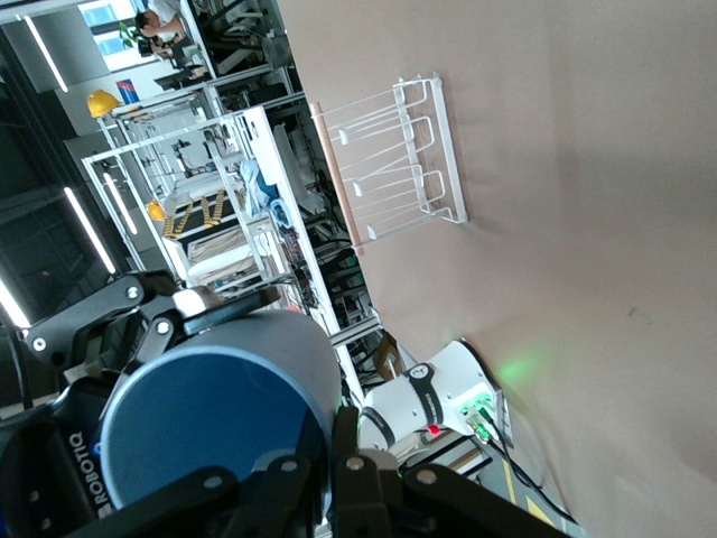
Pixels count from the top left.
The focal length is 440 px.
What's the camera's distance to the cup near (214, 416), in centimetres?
It's about 19.6cm away.

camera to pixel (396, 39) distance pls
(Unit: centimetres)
About 70.3cm from the camera.

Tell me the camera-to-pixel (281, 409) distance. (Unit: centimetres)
21.8cm.

